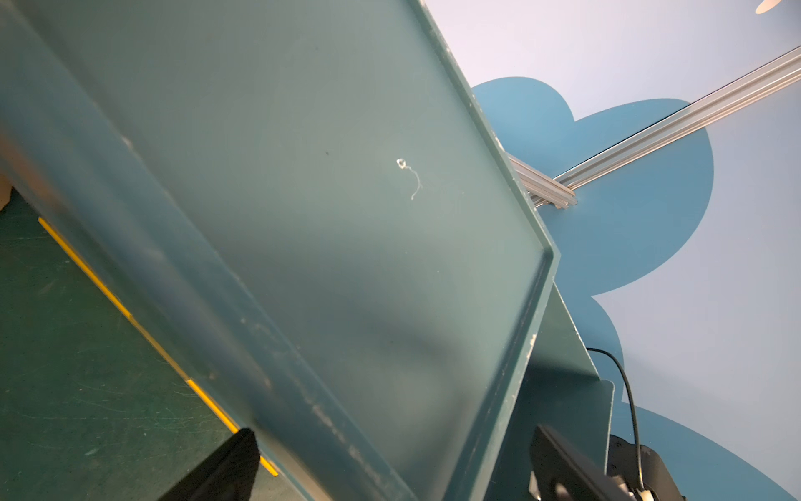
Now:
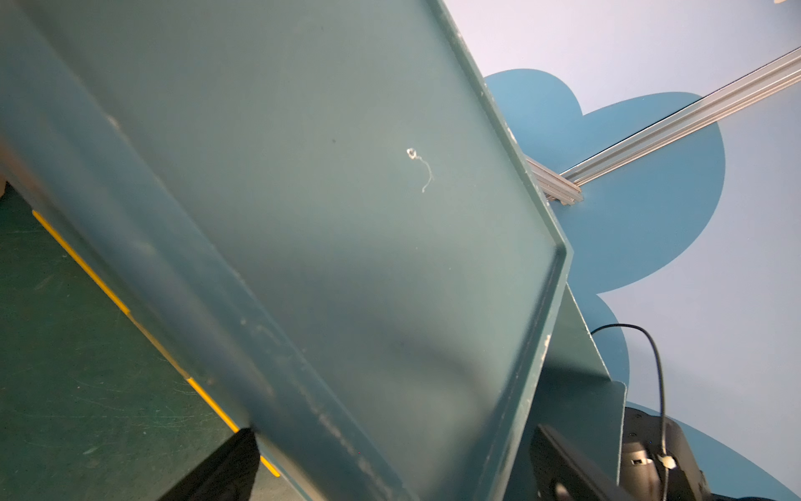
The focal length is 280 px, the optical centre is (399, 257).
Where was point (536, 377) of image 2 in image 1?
[521, 374]
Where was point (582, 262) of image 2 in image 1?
[577, 264]
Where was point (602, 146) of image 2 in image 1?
[594, 151]
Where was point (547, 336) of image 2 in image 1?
[533, 335]
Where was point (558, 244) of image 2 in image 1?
[546, 248]
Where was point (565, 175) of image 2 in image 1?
[558, 180]
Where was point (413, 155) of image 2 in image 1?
[403, 165]
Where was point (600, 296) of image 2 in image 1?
[594, 298]
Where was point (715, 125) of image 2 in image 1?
[703, 131]
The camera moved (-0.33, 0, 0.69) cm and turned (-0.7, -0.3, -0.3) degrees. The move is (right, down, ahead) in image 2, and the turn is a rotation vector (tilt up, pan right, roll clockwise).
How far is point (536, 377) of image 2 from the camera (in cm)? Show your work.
In image 1: (521, 374)
Lens distortion: small, but non-square pixels can throw off triangulation
Estimated depth ≈ 12.7 cm
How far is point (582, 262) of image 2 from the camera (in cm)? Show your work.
In image 1: (577, 264)
Lens distortion: small
Corrected for the turn = (577, 264) rotated by (0.7, 0.3, 0.3) degrees = (579, 262)
Shift in x = 579 - 582 = -3 px, too small to triangulate
Estimated depth ≈ 66.0 cm
